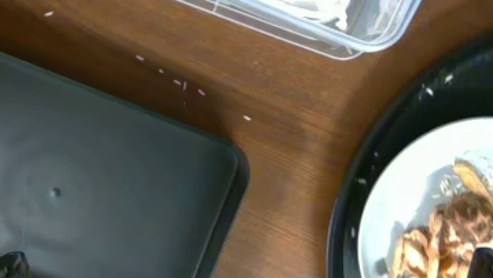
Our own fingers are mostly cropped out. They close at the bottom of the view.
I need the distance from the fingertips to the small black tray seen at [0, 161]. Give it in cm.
The small black tray seen at [0, 161] is located 32.0 cm from the end effector's fingertips.
